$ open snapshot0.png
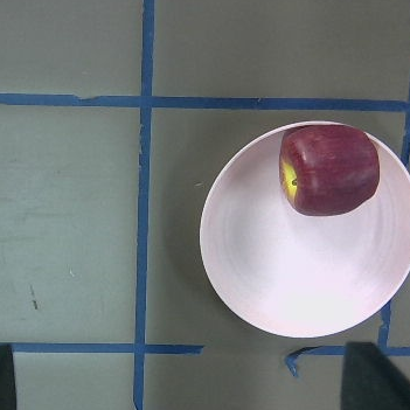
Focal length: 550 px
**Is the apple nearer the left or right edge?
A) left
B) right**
B)

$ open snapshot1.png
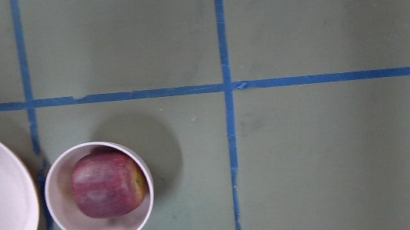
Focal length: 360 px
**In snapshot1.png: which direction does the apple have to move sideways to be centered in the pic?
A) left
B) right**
B)

